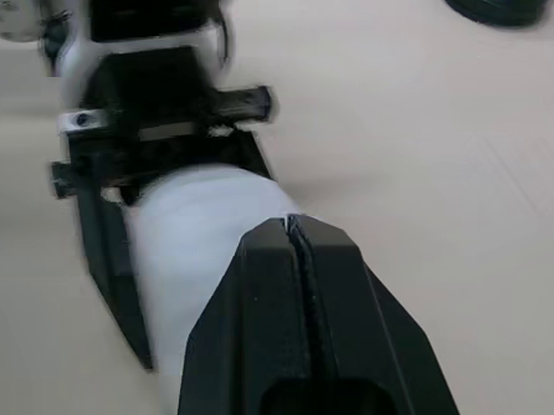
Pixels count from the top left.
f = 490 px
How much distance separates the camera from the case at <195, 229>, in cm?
12.0cm, roughly.
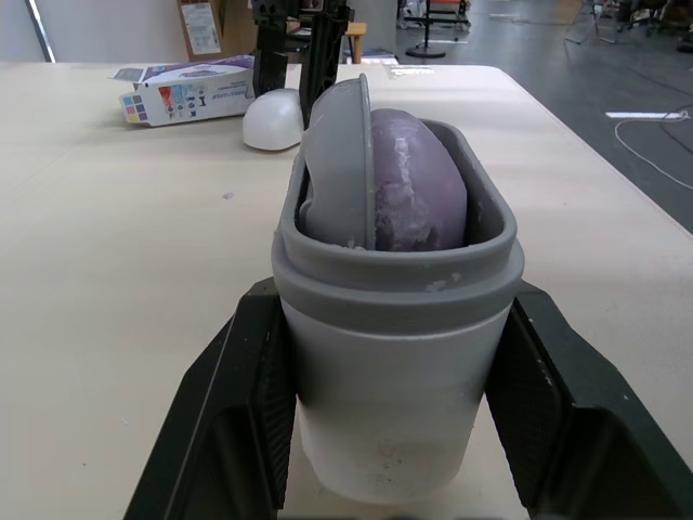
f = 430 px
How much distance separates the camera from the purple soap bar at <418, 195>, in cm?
6.9cm, roughly.
